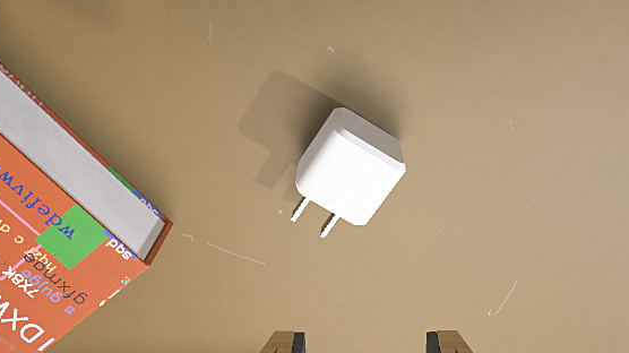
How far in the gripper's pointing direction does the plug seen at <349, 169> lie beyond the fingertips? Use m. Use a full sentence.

The axial distance from the jaws to the plug seen at <349, 169> is 0.074m.

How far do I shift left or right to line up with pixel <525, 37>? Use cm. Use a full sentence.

For the fingers to line up with pixel <525, 37>, the hand should shift 5.7cm to the right.

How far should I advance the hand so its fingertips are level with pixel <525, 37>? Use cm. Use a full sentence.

The along-axis distance from the fingertips to pixel <525, 37> works out to 10.3cm.

